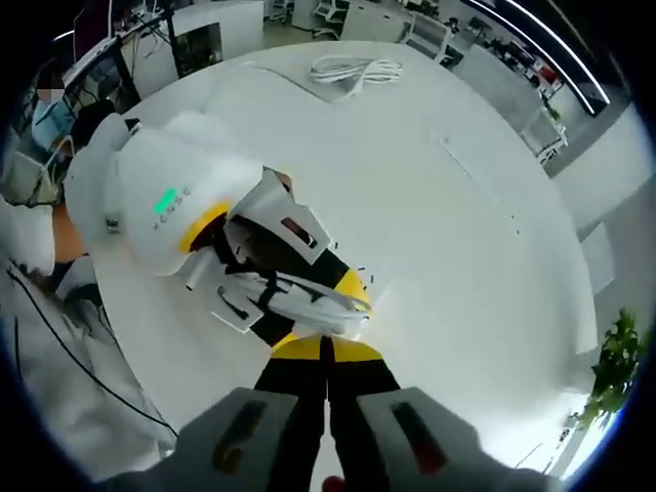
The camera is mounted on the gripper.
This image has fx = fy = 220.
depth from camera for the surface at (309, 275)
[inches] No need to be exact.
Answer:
Around 6 in.
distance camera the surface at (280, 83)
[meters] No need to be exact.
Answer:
Depth: 0.32 m.
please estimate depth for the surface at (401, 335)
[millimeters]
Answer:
Around 208 mm.
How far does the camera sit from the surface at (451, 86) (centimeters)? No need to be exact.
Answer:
Close to 48 cm.
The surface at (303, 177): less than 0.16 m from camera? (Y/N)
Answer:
N.
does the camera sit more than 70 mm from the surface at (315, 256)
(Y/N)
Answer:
Y.
